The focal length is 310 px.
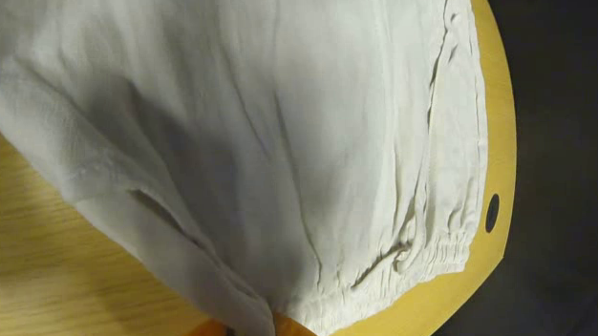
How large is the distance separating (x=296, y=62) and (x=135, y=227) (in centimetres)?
10.9

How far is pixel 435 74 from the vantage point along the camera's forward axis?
0.719ft

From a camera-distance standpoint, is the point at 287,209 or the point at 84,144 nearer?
the point at 84,144

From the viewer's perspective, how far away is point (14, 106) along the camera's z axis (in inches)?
2.61

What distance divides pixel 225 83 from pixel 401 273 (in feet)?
0.582

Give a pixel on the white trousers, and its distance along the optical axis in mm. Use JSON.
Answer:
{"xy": [227, 68], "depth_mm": 119}

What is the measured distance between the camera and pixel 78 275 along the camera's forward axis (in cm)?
9.0

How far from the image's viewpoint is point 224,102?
0.388 ft

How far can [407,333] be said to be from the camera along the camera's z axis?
0.258 metres

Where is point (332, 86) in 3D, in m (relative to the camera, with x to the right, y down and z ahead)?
(0.018, -0.047, 0.152)

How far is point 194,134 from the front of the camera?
112mm

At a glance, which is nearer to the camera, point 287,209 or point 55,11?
point 55,11

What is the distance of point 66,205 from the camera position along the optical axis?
87 mm

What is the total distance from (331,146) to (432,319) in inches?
11.51

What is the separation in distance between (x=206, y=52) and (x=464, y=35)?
0.275 metres

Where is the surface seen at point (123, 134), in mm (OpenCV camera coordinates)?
(-60, -14, 93)

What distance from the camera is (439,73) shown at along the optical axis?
0.223 meters
